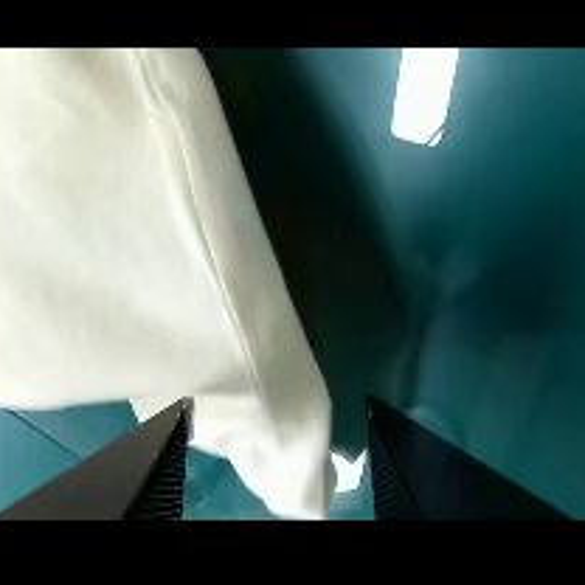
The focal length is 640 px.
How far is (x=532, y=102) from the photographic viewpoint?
0.411 ft

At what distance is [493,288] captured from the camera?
14.8 centimetres

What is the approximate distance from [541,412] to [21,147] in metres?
0.147

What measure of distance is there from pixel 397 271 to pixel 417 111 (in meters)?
0.039

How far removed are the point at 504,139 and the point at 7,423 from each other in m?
0.299

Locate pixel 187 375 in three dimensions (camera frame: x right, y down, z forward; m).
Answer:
(-0.029, 0.023, 0.174)

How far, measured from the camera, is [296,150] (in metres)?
0.155

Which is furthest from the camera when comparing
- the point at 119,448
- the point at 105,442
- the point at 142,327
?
the point at 105,442

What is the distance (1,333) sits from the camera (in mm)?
203

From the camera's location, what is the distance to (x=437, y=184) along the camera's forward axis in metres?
0.142

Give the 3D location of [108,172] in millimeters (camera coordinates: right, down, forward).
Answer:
(-45, -30, 158)

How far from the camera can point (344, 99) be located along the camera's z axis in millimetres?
143

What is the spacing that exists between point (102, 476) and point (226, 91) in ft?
0.309

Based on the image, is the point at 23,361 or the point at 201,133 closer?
the point at 201,133

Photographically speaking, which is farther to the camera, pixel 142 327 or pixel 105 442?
pixel 105 442

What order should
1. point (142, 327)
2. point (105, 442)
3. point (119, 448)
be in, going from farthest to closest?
point (105, 442)
point (142, 327)
point (119, 448)

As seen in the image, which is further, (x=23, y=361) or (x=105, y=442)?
(x=105, y=442)

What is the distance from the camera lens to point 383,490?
146 mm

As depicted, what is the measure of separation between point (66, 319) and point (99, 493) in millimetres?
93

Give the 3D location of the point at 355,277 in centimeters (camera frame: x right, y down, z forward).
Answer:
(1.6, -0.4, 16.5)

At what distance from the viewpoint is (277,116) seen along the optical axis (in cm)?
15.3

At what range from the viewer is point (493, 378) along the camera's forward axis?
160 millimetres

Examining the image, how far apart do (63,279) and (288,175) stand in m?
0.073
